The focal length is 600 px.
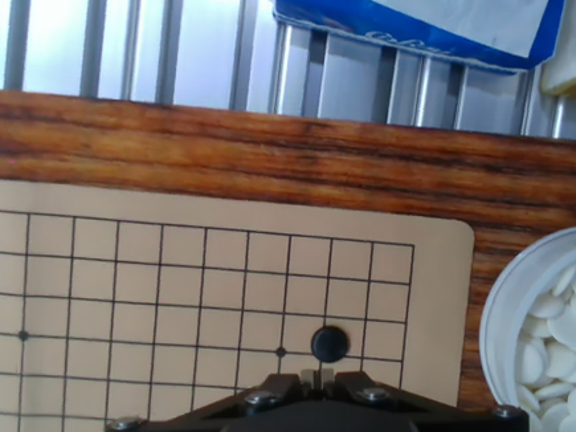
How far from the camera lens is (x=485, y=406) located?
1.125ft

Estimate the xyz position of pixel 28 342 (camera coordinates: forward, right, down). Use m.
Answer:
(0.339, -0.141, 0.069)

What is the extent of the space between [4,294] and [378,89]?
0.233 meters

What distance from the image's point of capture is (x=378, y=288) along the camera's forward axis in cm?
33.7

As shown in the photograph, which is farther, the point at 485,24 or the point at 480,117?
the point at 480,117

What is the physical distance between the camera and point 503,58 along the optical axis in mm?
298

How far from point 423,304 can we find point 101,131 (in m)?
0.201

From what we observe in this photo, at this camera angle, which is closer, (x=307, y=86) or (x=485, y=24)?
(x=485, y=24)

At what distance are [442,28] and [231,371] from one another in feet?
0.704

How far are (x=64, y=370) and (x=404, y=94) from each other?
243 millimetres

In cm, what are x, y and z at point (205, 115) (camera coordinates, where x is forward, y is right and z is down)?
(33.0, -4.4, -5.4)

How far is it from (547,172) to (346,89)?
0.406 feet

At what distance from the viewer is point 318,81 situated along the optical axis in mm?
331

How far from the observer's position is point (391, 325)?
1.111 feet

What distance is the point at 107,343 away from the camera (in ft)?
1.114

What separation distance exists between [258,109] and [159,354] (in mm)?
147

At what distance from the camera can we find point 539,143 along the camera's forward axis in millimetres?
330

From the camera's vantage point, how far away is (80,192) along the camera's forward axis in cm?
33.3

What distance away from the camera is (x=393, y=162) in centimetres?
33.1

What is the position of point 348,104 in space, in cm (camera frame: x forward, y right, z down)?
(33.1, 3.4, -6.2)

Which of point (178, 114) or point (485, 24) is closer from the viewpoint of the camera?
point (485, 24)
